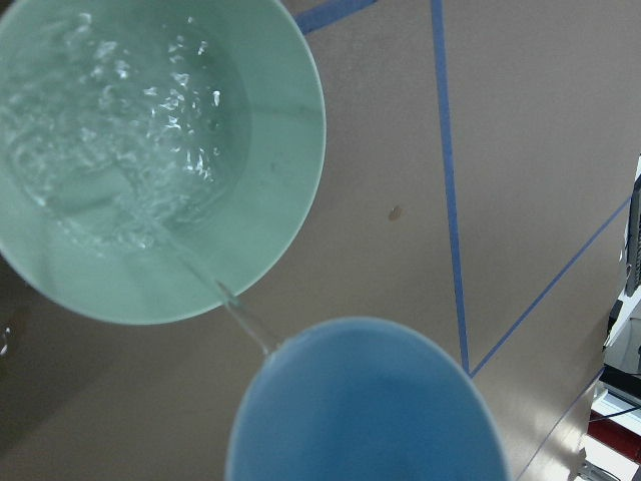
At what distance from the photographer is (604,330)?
0.801m

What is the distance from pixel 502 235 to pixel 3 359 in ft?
1.259

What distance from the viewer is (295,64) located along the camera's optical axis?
0.175m

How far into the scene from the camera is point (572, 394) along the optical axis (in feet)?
2.621

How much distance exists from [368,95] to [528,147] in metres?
0.209

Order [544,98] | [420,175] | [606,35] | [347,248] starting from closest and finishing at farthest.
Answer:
[347,248] < [420,175] < [544,98] < [606,35]

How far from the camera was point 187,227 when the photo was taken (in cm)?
20.6

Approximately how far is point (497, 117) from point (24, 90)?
1.018 feet

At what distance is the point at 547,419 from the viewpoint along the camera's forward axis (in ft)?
2.436

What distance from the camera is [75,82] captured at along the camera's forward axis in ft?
0.530

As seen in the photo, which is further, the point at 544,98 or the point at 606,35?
the point at 606,35

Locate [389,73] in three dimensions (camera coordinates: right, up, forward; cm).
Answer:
(3.9, 9.4, 26.4)

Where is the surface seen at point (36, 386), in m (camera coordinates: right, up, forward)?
(-0.118, -0.061, 0.191)

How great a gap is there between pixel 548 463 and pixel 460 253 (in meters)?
0.690

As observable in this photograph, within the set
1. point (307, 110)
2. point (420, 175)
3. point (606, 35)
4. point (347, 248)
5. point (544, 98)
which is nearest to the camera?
point (307, 110)

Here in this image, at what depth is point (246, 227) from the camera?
0.664 feet

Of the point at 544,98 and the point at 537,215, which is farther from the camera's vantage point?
the point at 537,215

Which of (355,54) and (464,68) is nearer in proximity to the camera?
(355,54)

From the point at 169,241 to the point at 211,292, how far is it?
34mm

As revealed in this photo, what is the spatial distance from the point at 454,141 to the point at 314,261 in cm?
13.8

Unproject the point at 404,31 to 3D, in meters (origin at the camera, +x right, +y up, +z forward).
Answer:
(0.047, 0.117, 0.260)

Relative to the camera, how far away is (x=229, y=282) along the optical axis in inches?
7.50

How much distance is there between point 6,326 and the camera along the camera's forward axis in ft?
0.578
